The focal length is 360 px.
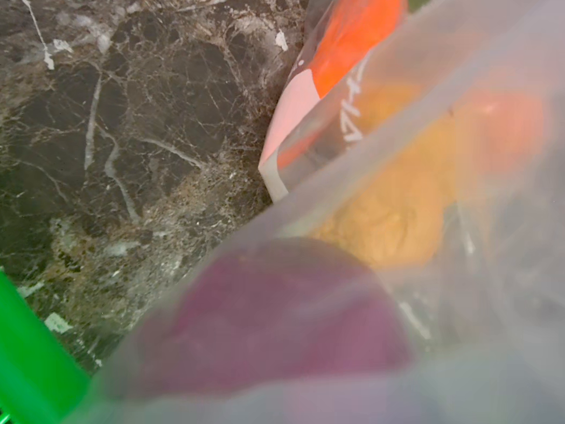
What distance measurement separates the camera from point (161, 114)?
0.189 metres

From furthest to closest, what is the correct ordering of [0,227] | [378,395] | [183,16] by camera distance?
[183,16] > [0,227] > [378,395]

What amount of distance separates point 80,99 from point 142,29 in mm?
48

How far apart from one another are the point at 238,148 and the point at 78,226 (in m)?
0.091

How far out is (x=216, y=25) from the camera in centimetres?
20.2

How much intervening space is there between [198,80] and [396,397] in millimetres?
175

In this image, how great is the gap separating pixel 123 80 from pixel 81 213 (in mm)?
66

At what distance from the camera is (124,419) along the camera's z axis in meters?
0.078

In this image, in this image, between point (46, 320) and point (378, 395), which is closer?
point (378, 395)

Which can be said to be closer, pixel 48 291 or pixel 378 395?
pixel 378 395

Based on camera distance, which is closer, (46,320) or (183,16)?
(46,320)

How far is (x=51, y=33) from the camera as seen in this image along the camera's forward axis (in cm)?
16.5

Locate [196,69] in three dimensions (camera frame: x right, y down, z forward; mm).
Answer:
(-49, -76, 197)

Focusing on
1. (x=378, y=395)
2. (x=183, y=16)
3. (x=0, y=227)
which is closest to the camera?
(x=378, y=395)

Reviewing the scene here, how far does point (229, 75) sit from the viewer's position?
0.206 m

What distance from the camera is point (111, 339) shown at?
18.3 centimetres

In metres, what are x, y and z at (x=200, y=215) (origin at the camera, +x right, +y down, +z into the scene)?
(-0.046, 0.001, 0.201)

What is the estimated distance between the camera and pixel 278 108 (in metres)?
0.206

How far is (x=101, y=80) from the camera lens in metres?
0.175

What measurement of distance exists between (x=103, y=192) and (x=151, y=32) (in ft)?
0.273

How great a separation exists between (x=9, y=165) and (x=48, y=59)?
0.050 metres

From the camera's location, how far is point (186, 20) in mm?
193

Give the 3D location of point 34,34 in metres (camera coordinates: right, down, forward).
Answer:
(-0.118, -0.079, 0.161)
